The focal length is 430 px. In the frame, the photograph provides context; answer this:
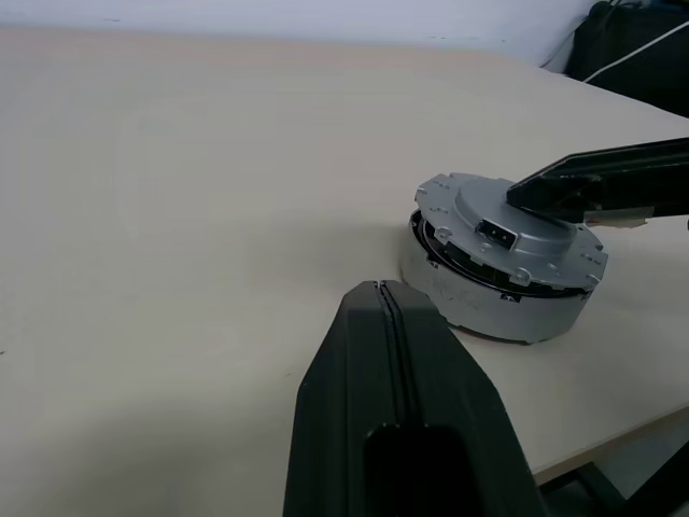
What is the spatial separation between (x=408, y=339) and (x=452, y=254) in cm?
12.0

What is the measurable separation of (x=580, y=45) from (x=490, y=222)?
1145mm

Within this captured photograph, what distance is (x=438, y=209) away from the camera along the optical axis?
0.190 meters

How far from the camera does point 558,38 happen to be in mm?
1022

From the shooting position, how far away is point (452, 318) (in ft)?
0.619

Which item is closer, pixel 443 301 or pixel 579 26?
pixel 443 301

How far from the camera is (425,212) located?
189 mm

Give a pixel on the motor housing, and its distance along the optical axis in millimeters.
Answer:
[490,307], 179 millimeters

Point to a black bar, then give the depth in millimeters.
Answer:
(602,183), 164 millimeters

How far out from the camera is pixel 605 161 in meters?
0.167

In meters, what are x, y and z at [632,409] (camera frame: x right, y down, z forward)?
(0.117, 0.058, 0.172)

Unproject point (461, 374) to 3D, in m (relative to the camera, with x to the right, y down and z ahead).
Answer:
(0.018, 0.016, 0.065)

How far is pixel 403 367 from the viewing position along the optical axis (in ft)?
0.216

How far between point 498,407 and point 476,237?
12.9 cm

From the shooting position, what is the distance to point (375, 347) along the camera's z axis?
69 mm

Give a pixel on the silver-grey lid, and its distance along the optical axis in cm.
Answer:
(506,232), 17.6 cm

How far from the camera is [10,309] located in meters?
0.174

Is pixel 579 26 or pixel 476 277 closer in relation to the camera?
pixel 476 277

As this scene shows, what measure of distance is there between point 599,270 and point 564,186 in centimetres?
4.1
